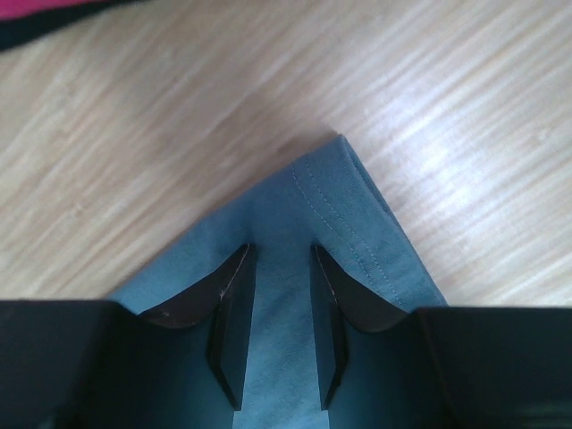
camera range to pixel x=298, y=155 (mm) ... 141
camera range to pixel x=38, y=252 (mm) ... 162
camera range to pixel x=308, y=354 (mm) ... 165
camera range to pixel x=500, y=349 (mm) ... 32
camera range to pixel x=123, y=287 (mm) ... 164
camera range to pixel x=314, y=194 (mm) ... 140
